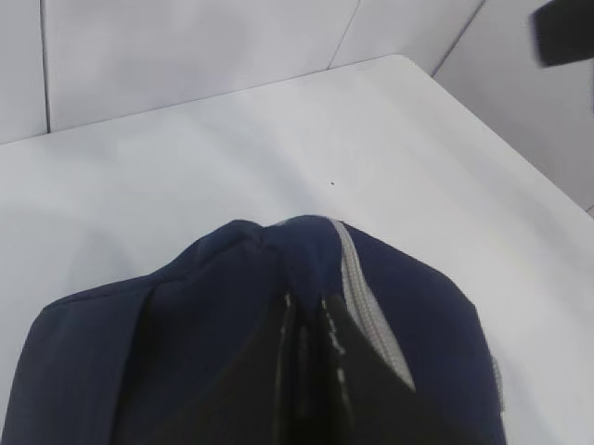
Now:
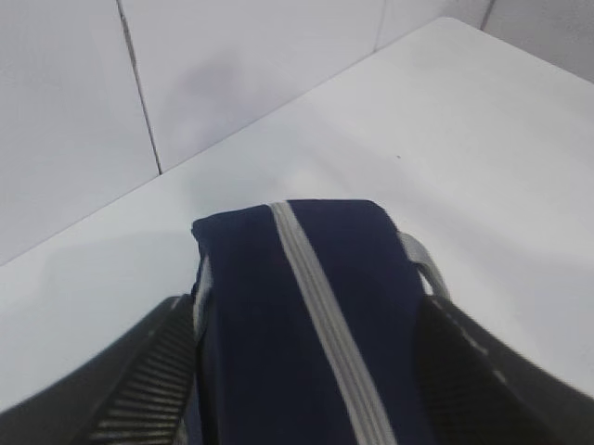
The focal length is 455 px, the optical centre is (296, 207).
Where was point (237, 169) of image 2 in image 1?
[147, 150]
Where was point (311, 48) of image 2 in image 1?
[264, 41]
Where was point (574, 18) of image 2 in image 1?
[515, 92]
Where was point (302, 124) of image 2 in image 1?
[235, 120]
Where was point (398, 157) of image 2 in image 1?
[331, 182]
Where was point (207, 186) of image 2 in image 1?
[104, 161]
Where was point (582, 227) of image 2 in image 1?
[495, 296]
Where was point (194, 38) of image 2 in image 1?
out of view
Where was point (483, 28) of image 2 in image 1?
[429, 79]
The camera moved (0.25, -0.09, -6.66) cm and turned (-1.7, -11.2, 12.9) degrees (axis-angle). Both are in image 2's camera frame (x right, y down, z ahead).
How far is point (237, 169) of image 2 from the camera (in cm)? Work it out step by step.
Same point in image 1: (147, 150)
Lens distortion: small
With the camera's turn undone = (147, 150) rotated by (1.7, 11.2, -12.9) degrees = (230, 163)
Disparity in x = 230 − 237 = -7 px, too small to triangulate
Depth by eye ≈ 54.0 cm
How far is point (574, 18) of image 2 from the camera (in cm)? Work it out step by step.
Same point in image 1: (515, 92)
Lens distortion: small
With the camera's turn undone = (515, 92) rotated by (1.7, 11.2, -12.9) degrees = (601, 0)
Disparity in x = 601 − 574 = 27 px
Pixels from centre = 601 − 296 = 305 px
Depth = (focal length × move right − pixels from centre × move ahead) ÷ disparity = (455 × 0.25 − 305 × (-6.66)) ÷ 27 = (113.75 − (-2031.3)) ÷ 27 = 2145.05 ÷ 27 = 79.4 cm
